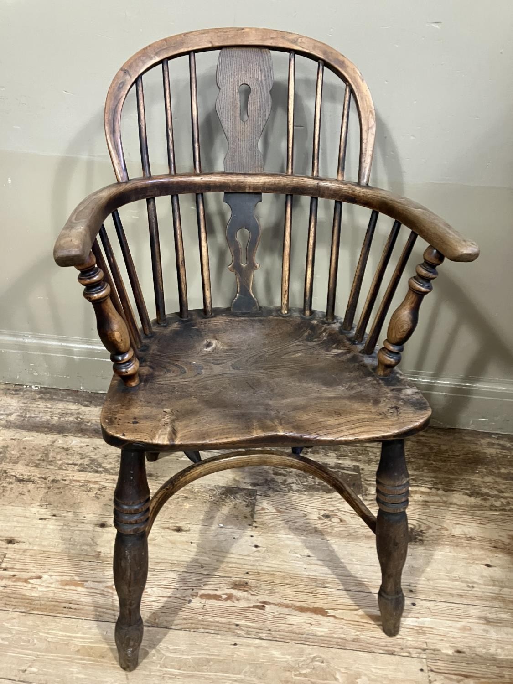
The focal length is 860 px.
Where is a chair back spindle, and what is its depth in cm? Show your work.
Location: (289, 198)
Endpoints: (285, 313), (291, 50)
Size in pixels = sqrt((291 - 285)^2 + (313 - 50)^2) = 263 px
Physical size: about 45.3 cm
Distance = focal length * physical size / size in pixels = 860 * 45.3 / 263 = 148.1 cm
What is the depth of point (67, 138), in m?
1.680
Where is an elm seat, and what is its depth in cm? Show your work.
Location: (257, 388)
Endpoints: (109, 388), (416, 388)
Size in pixels = 416 - 109 = 307 px
Physical size: about 46.1 cm
Distance = focal length * physical size / size in pixels = 860 * 46.1 / 307 = 129.1 cm
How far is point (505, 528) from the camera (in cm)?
160.5
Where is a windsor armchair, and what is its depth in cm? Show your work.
Location: (246, 339)
Endpoints: (135, 665), (246, 33)
Size in pixels = sqrt((246 - 135)^2 + (665 - 33)^2) = 642 px
Physical size: about 101.3 cm
Distance = focal length * physical size / size in pixels = 860 * 101.3 / 642 = 135.7 cm
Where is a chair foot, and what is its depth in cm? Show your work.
Location: (130, 554)
Endpoints: (130, 671), (132, 451)
Size in pixels = sqrt((132 - 130)^2 + (671 - 451)^2) = 220 px
Physical size: about 32.4 cm
Distance = focal length * physical size / size in pixels = 860 * 32.4 / 220 = 126.7 cm
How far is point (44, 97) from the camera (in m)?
1.652
